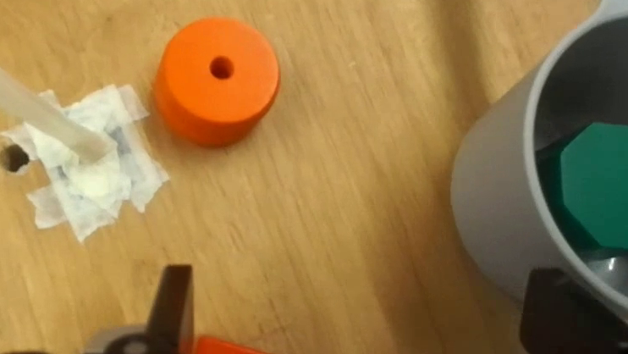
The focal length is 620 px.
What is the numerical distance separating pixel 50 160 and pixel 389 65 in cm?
12.1

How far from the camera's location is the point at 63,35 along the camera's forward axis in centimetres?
20.1

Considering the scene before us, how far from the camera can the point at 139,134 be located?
0.199 m

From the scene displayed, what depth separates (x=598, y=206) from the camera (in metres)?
0.182

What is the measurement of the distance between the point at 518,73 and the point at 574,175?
0.068 m

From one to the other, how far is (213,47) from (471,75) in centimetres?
9.7

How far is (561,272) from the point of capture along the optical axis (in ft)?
0.509

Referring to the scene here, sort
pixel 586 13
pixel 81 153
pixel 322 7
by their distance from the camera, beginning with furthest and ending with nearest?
pixel 586 13 → pixel 322 7 → pixel 81 153

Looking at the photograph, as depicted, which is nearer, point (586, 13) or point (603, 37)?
point (603, 37)

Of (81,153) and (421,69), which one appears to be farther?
(421,69)

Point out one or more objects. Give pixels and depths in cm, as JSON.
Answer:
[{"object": "grey handled cup", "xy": [489, 196], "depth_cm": 18.4}, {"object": "green eight-sided block", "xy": [620, 186], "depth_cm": 18.5}]

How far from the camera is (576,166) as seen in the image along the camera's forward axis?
18.4 centimetres

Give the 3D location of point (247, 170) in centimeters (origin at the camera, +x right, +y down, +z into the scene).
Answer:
(-2.2, -0.2, 20.5)

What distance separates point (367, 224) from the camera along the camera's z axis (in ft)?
0.693

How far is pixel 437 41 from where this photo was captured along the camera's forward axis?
9.25 inches

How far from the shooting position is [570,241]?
0.186 meters

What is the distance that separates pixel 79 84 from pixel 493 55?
148 mm

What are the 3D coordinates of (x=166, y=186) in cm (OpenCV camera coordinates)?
(-4.8, 0.3, 19.7)
